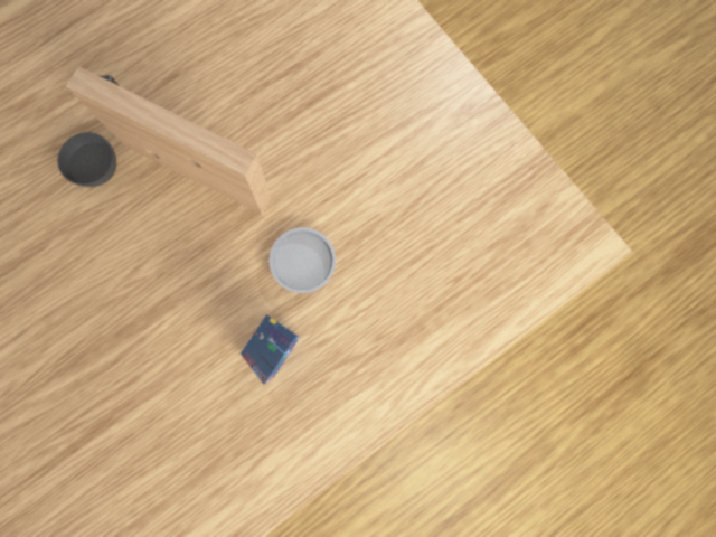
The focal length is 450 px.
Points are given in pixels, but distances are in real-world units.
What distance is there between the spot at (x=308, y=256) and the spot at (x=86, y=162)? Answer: approximately 27 centimetres
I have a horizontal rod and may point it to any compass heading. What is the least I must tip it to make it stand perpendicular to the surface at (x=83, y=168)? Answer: approximately 90 degrees
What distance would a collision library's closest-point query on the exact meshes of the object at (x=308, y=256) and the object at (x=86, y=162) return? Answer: approximately 19 centimetres
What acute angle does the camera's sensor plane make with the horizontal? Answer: approximately 11 degrees
